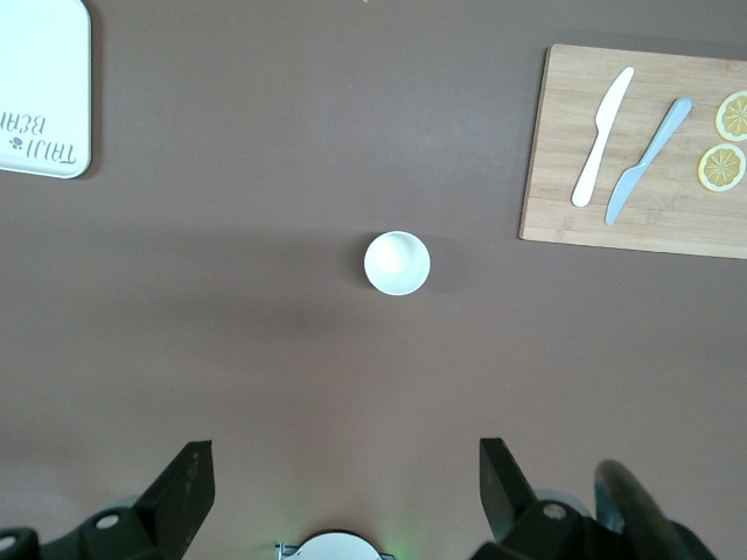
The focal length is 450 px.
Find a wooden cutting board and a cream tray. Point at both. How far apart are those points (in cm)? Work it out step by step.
Wooden cutting board: pixel (559, 153), depth ≈ 56.8 cm
Cream tray: pixel (44, 88), depth ≈ 55.4 cm
Offset in the image plane ≈ 64.7 cm
Depth offset = 56.8 - 55.4 = 1.4 cm
Distance = √(offset in the image plane² + depth offset²) = √(64.7² + 1.4²) = 64.7 cm
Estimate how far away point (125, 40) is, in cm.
54.6
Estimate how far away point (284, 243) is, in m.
0.604
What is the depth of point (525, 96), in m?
0.564
